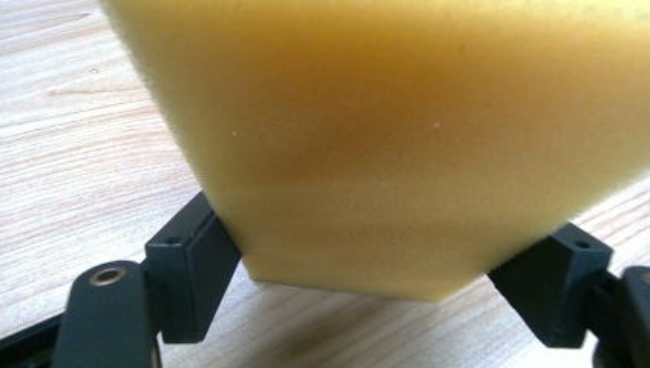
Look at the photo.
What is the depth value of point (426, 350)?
4.5 in
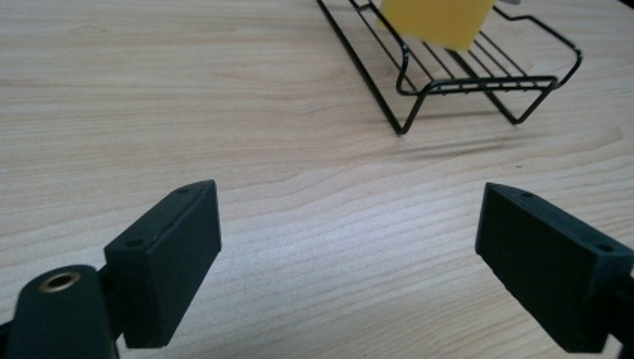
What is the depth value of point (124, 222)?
5.9 in
